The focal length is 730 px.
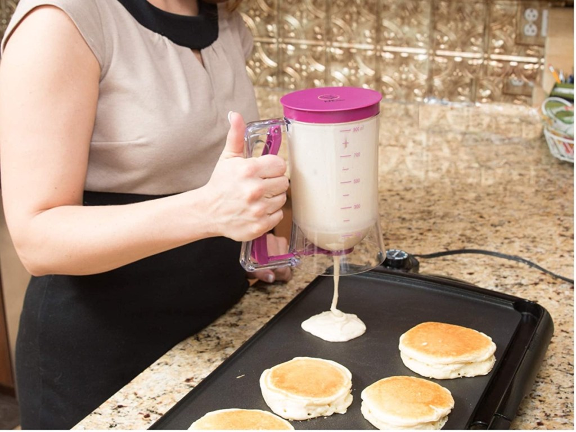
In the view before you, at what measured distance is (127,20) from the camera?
1.03 meters

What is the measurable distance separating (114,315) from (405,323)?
17.3 inches

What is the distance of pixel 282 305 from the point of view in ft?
3.87

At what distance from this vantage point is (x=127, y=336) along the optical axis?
3.68ft

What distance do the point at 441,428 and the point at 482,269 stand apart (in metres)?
0.56

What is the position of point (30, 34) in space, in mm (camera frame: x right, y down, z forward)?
(-317, -224, 897)

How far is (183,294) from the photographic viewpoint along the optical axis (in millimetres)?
1132

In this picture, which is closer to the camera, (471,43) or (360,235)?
(360,235)

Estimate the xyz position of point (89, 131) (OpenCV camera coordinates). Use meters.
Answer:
(-0.26, -0.11, 0.95)

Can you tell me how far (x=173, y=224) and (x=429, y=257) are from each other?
24.7 inches

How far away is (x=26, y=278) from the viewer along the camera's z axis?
7.41ft

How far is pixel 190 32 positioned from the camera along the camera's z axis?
1147mm

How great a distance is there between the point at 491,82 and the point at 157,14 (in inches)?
51.5

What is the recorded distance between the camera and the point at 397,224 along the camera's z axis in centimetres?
152

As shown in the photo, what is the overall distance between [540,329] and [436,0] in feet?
4.43

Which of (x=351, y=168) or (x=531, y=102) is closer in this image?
(x=351, y=168)

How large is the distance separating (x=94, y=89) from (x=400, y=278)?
0.52 meters

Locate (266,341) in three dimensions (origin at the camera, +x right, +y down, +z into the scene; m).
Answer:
(-0.03, 0.16, 0.94)

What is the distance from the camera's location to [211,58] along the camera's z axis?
46.6 inches

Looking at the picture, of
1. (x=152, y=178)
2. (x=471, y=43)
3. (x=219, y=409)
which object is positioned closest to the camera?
(x=219, y=409)

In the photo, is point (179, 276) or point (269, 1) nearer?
point (179, 276)

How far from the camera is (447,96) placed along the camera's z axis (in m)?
2.19

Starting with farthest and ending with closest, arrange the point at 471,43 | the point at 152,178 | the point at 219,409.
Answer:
the point at 471,43 → the point at 152,178 → the point at 219,409
